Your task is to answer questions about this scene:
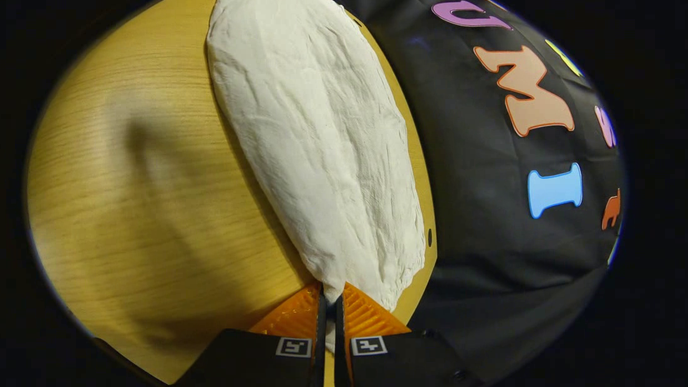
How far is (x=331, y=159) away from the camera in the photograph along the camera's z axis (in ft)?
0.496

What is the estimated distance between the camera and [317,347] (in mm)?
59

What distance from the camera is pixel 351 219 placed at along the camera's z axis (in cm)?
16.3

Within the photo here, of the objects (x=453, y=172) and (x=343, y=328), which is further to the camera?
(x=453, y=172)

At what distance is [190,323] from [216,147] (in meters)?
0.102

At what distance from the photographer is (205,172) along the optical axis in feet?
0.258

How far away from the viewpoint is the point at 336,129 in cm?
16.8

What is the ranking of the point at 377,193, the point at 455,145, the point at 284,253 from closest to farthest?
the point at 284,253 < the point at 377,193 < the point at 455,145

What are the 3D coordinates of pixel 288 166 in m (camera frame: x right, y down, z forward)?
(-0.031, -0.018, 0.109)

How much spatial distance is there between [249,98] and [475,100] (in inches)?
30.00

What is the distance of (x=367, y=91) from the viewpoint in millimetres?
193

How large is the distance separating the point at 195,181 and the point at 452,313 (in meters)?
0.886

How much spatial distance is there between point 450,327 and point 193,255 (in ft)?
2.697

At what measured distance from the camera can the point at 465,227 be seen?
2.057ft

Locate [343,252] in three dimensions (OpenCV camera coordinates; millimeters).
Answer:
(0, 49, 142)

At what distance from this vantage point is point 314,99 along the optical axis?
0.474ft

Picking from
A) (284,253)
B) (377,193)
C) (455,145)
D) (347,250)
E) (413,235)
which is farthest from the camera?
(455,145)

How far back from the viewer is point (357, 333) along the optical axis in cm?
7.2

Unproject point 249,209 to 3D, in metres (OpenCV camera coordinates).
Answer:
(-0.049, 0.009, 0.097)

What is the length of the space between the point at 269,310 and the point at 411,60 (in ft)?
3.020

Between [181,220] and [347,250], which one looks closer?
[181,220]

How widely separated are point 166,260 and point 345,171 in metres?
0.147

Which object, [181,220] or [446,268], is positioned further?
[446,268]
